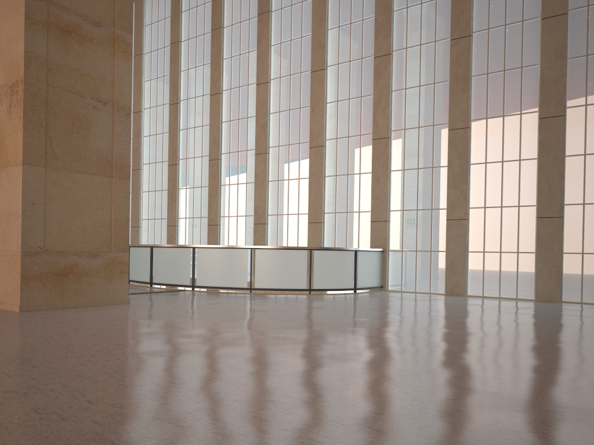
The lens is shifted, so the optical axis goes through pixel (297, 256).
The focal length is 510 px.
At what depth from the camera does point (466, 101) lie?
64.3ft

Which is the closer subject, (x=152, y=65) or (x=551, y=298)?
(x=551, y=298)

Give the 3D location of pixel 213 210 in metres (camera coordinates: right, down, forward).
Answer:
(-4.49, -2.44, 27.50)

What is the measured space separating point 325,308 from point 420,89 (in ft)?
37.1

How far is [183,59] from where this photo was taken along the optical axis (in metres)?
29.1

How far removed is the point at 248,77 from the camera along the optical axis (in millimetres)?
26241

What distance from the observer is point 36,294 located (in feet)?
41.0

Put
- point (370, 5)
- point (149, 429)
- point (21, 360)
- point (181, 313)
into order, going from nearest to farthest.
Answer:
point (149, 429) → point (21, 360) → point (181, 313) → point (370, 5)

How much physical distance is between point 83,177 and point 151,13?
2165cm

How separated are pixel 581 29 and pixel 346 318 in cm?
1365

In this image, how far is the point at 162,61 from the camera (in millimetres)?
30249

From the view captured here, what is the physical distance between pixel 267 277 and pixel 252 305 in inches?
158

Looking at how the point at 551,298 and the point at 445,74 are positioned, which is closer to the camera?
the point at 551,298

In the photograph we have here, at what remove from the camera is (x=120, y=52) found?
563 inches

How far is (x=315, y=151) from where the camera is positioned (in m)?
23.7

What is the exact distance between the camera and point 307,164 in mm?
24085

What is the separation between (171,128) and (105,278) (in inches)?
689

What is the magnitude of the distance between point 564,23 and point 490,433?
17959 mm

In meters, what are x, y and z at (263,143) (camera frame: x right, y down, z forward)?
(-1.69, -5.58, 25.50)

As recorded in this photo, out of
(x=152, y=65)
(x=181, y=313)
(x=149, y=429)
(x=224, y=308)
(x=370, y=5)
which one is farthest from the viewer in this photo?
(x=152, y=65)

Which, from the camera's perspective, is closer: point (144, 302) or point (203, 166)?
point (144, 302)

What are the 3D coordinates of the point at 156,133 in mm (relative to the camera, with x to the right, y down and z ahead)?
(-8314, -7282, 30463)

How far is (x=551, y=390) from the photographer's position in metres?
5.95
